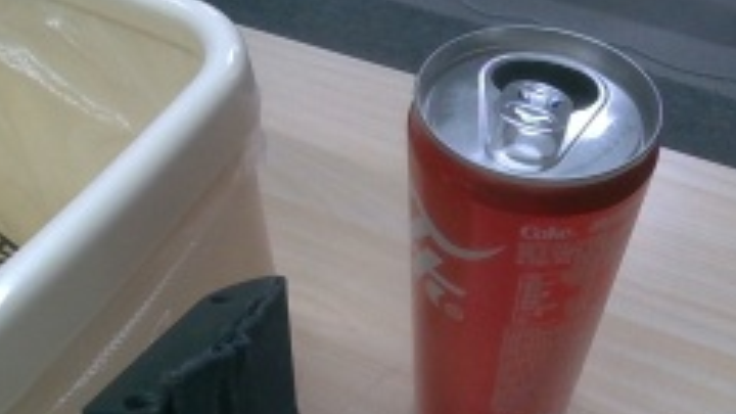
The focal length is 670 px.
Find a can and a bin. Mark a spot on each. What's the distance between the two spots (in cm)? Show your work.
Can: pixel (538, 105), depth: about 14.3 cm
Bin: pixel (41, 102), depth: about 20.4 cm
Gap across the image: about 14.8 cm
Depth gap = 20.4 - 14.3 = 6.1 cm
Straight-line distance = sqrt(gap across the image^2 + depth gap^2) = sqrt(14.8^2 + 6.1^2) = 16.0 cm
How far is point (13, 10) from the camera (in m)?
0.180
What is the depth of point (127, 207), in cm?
12.2
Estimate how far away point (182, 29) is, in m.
0.157
